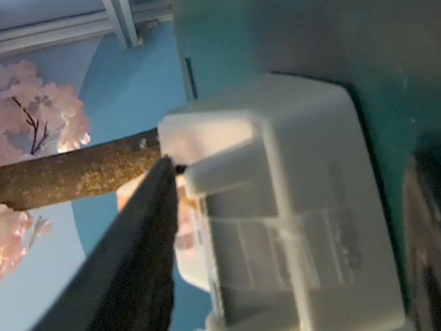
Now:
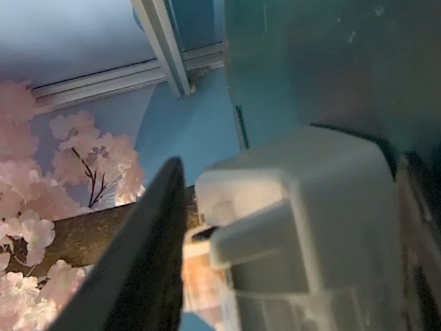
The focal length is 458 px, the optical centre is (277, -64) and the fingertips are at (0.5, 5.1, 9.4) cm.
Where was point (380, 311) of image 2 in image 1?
[346, 230]
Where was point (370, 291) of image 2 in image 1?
[337, 214]
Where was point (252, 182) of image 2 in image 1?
[220, 123]
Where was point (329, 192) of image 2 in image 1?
[299, 129]
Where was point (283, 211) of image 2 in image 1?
[255, 147]
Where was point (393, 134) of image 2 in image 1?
[360, 78]
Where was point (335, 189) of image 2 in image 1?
[304, 126]
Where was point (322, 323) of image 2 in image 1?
[295, 241]
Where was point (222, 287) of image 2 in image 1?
[196, 215]
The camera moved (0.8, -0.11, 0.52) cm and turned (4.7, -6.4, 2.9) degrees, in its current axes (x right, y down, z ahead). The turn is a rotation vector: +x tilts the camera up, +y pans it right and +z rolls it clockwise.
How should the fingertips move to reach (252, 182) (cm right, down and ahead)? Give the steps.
Same point in image 1: (220, 123)
Lens distortion: small
Corrected for the turn = (220, 123) rotated by (-4.7, 6.4, -2.9) degrees = (281, 169)
Parallax in x = 281 - 252 = 29 px
Pixels from centre = 281 - 277 = 4 px
Depth = (focal length × move right - pixels from centre × move ahead) / parallax = (458 × 0.8 - 4 × 0.52) / 29 = (366.4 - 2.08) / 29 = 364.32 / 29 = 12.6 cm
Right of the camera ≈ -0.7 cm
Down from the camera ≈ 6.3 cm
Offset = (right, down, depth) - fingertips = (-0.7, 6.3, 12.6) - (0.5, 5.1, 9.4) = (-1.2, 1.2, 3.2) cm
Between the fingers? no
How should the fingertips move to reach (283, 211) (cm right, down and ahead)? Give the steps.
Same point in image 1: (255, 147)
Lens distortion: small
Corrected for the turn = (255, 147) rotated by (-4.7, 6.4, -2.9) degrees = (319, 195)
Parallax in x = 319 - 283 = 36 px
Pixels from centre = 319 - 277 = 42 px
Depth = (focal length × move right - pixels from centre × move ahead) / parallax = (458 × 0.8 - 42 × 0.52) / 36 = (366.4 - 21.84) / 36 = 344.56 / 36 = 9.6 cm
Right of the camera ≈ 0.1 cm
Down from the camera ≈ 5.4 cm
Offset = (right, down, depth) - fingertips = (0.1, 5.4, 9.6) - (0.5, 5.1, 9.4) = (-0.4, 0.3, 0.2) cm
Between the fingers? yes
